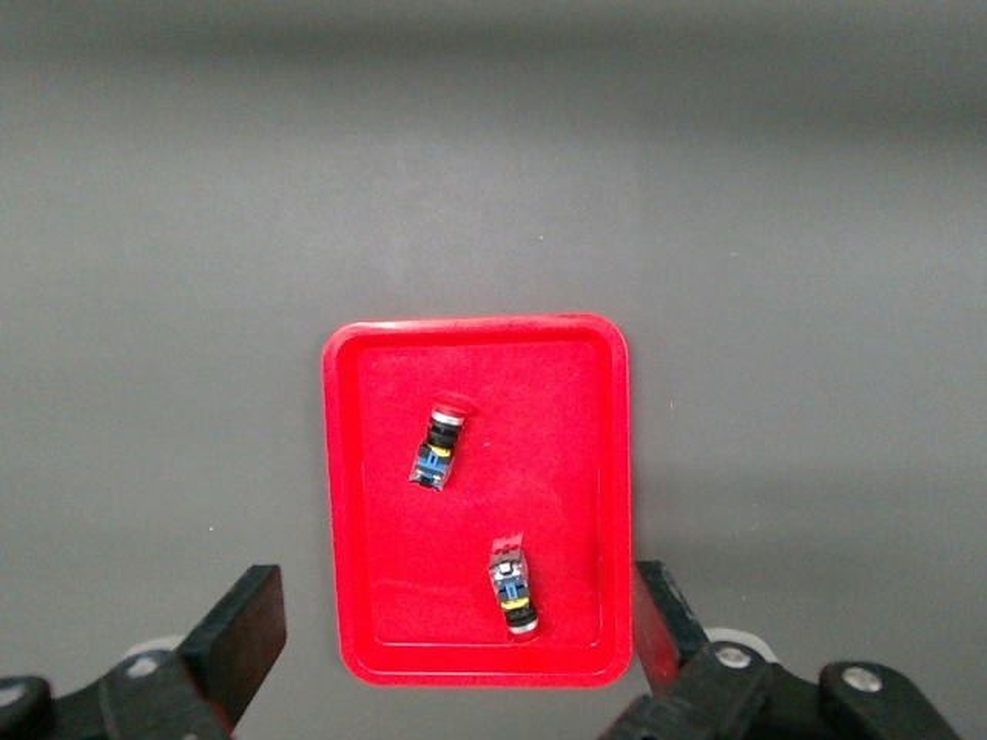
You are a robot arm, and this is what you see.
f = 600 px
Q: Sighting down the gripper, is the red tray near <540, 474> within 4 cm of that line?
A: nope
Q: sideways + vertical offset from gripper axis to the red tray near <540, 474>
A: Right 5 cm, then down 6 cm.
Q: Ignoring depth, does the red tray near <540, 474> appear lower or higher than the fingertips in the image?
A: Higher.
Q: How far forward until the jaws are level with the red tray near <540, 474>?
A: Approximately 38 cm.
